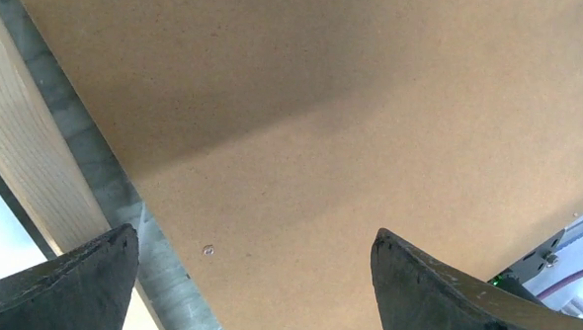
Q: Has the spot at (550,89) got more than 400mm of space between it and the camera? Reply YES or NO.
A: NO
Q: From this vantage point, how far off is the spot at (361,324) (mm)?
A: 278mm
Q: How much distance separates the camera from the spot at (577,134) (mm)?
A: 292mm
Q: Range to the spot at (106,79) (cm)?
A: 12.6cm
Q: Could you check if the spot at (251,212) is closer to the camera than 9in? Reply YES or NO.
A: YES
